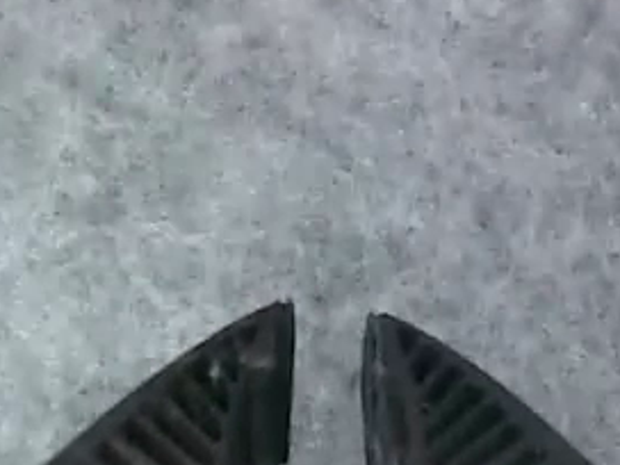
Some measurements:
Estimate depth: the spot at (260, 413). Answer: 12.2cm
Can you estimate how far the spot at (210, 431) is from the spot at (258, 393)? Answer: 0.8cm
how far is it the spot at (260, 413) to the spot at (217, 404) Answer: 0.7cm
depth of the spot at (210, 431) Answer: 11.6cm
